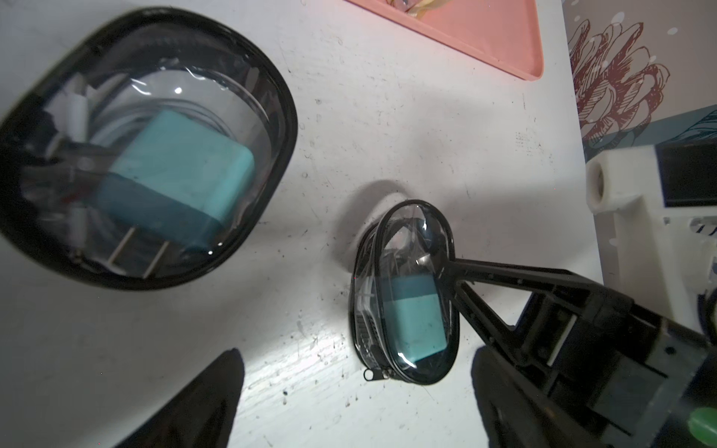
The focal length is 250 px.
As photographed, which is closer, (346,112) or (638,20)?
(346,112)

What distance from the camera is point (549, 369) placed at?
122 millimetres

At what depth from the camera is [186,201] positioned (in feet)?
0.305

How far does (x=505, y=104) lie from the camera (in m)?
0.311

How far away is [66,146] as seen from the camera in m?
0.084

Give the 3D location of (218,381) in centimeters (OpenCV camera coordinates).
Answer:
(-4.4, 4.8, 8.0)

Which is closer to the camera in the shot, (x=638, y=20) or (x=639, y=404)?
(x=639, y=404)

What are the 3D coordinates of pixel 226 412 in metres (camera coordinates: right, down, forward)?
(-0.044, 0.061, 0.085)

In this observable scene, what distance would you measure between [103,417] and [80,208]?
80 mm

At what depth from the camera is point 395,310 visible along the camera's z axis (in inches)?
5.62

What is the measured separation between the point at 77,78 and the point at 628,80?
72.8 cm

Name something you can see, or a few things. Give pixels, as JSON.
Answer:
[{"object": "white cable", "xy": [78, 112]}]

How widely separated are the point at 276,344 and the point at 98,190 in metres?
0.102

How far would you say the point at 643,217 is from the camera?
0.127 metres

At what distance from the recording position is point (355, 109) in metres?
0.183

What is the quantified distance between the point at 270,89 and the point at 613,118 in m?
0.659

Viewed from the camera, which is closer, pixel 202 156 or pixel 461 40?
pixel 202 156

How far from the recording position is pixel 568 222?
1.284 feet
